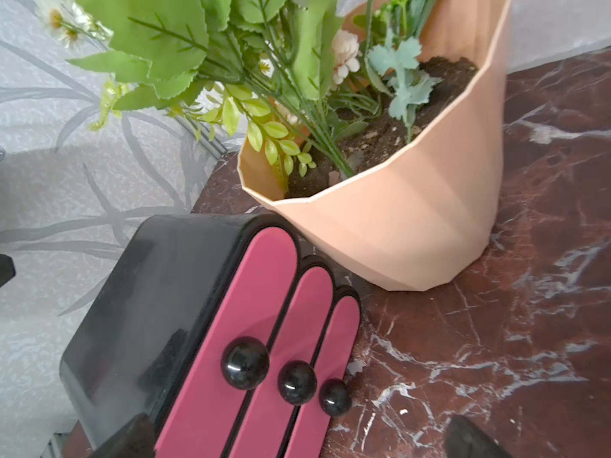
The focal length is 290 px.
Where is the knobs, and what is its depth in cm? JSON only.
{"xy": [246, 363], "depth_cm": 17.9}
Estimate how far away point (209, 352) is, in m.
0.182
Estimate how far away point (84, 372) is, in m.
0.238
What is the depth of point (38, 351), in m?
0.587
